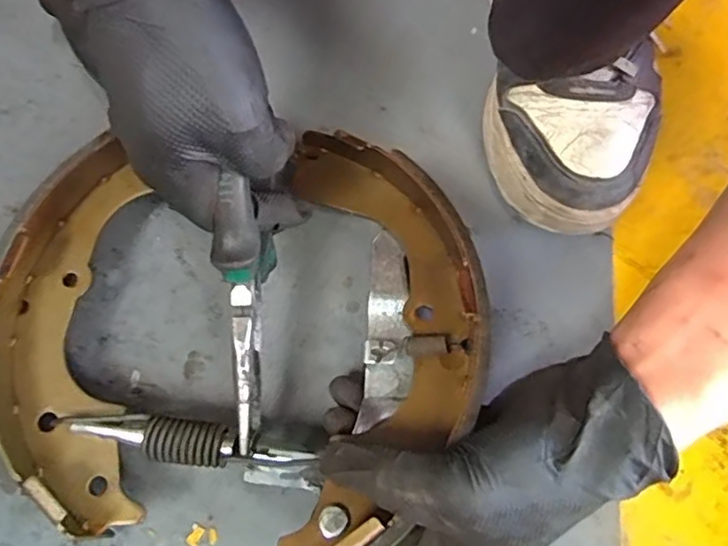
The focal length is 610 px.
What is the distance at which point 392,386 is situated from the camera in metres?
0.321

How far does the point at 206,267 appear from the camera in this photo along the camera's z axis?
37.3 centimetres

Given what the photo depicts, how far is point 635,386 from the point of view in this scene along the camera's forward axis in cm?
24.6

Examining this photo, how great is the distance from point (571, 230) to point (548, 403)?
0.142 m

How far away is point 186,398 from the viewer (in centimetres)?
34.3

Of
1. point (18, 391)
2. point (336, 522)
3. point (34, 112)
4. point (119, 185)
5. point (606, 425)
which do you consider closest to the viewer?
point (606, 425)

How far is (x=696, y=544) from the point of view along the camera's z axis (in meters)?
0.328

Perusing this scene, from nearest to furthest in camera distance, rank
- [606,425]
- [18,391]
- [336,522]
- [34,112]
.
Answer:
[606,425] < [336,522] < [18,391] < [34,112]

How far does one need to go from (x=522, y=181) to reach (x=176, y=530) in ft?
0.908

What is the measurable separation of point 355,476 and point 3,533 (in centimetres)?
19.6

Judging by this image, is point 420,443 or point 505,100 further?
point 505,100

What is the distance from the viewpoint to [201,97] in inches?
8.89

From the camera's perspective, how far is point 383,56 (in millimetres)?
436

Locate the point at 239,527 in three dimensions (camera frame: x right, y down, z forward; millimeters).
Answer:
(-65, 134, 323)

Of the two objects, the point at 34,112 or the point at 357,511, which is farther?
the point at 34,112

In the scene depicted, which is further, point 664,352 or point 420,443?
point 420,443

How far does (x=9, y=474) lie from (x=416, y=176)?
0.803 feet

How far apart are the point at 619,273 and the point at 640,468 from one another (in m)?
0.166

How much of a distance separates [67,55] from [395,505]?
0.381m

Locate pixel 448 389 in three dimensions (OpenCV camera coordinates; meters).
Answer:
(0.043, 0.058, 0.307)

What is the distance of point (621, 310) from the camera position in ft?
1.209

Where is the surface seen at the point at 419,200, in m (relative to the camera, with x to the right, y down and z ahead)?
(0.033, -0.042, 0.354)

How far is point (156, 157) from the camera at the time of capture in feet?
0.797
